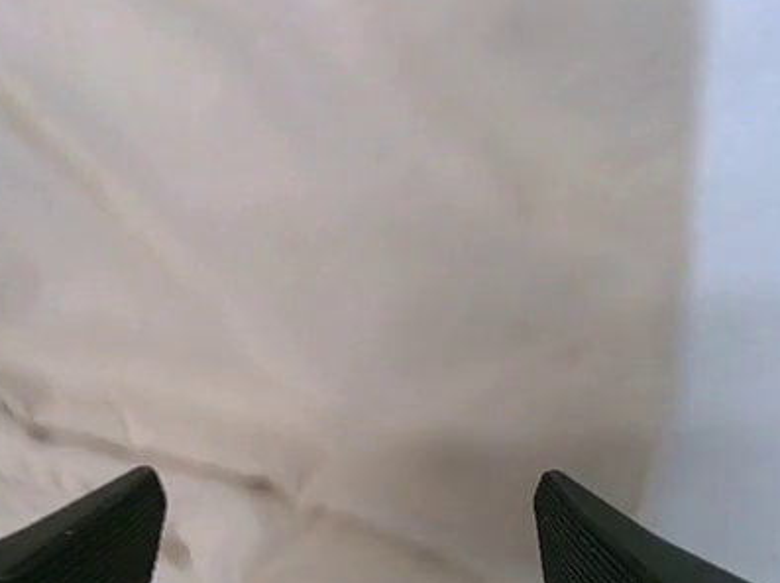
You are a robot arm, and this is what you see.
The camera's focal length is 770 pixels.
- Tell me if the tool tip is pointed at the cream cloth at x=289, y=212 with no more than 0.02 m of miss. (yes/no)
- No
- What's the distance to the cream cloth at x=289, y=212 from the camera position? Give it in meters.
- Approx. 0.264 m
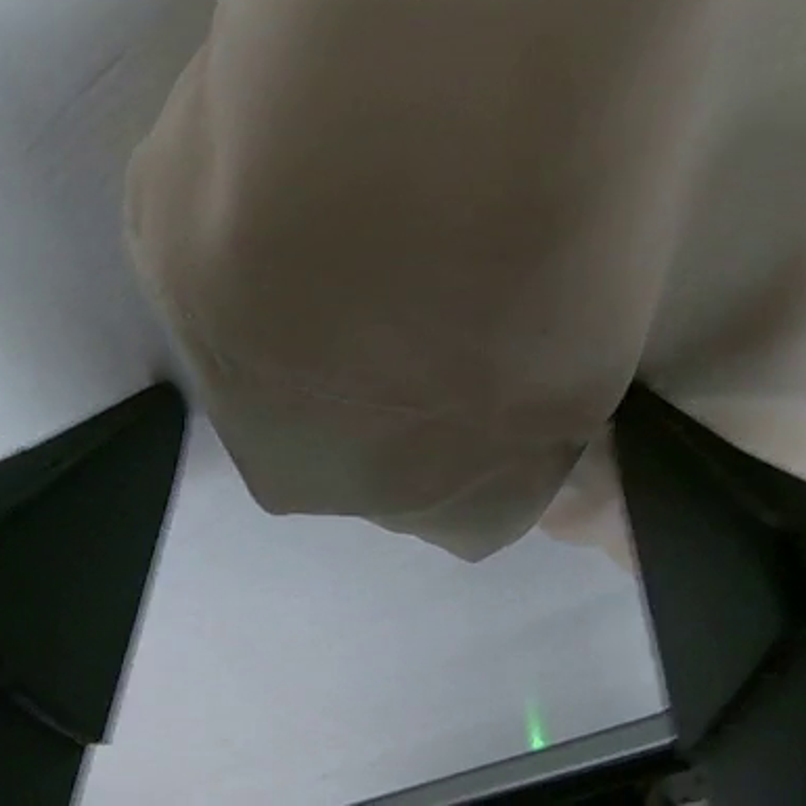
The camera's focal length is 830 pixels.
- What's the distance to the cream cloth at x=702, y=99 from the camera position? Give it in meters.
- Approx. 0.104 m
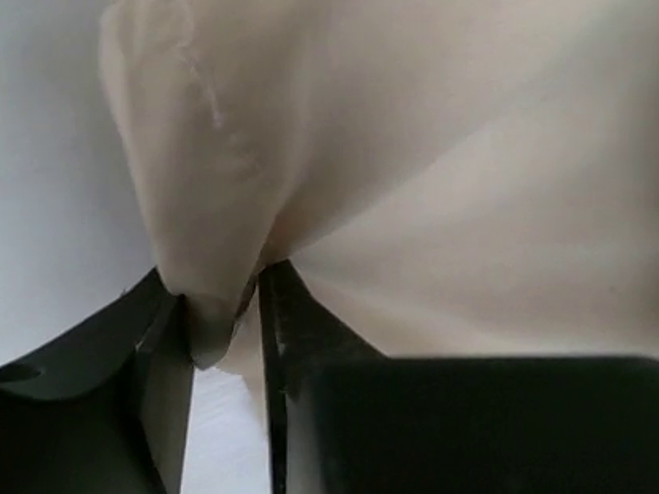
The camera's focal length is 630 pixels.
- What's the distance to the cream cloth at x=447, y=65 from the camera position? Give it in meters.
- Approx. 0.119 m
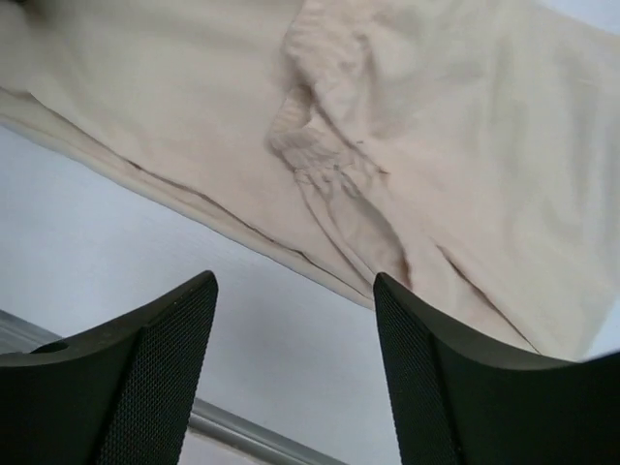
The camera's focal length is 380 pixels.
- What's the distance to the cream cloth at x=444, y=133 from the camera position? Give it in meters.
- Approx. 0.310 m
